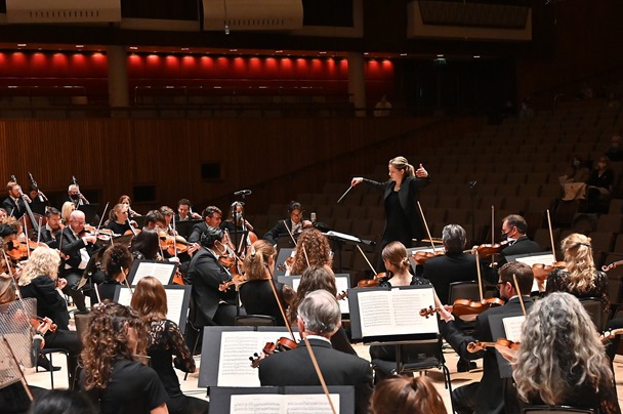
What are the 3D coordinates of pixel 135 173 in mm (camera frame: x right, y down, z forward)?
(-3471, -655, 17566)

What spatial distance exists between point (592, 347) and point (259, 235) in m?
11.5

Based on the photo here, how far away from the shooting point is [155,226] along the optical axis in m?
9.45

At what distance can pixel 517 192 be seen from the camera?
13.3m

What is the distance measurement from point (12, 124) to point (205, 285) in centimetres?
990

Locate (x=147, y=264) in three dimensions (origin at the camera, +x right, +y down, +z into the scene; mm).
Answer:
(-1347, 475, 7263)

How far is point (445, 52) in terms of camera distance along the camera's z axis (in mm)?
21846

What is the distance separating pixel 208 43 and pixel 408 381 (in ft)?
55.3

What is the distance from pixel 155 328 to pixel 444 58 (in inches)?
773

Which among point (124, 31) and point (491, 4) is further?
point (491, 4)

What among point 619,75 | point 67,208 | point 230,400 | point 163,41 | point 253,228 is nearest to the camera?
point 230,400

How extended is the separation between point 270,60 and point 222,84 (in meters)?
1.43

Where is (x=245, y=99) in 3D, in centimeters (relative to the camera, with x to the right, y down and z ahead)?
(-161, -260, 2171)

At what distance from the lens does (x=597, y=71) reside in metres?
22.7

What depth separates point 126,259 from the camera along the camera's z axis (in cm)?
706

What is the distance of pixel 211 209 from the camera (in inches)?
395

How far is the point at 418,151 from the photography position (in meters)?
19.6

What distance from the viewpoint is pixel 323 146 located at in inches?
771

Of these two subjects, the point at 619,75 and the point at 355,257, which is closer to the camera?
the point at 355,257

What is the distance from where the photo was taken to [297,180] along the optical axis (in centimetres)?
1907

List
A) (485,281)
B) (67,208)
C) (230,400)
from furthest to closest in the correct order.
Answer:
1. (67,208)
2. (485,281)
3. (230,400)

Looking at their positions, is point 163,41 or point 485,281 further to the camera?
point 163,41

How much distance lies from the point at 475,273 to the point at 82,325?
141 inches
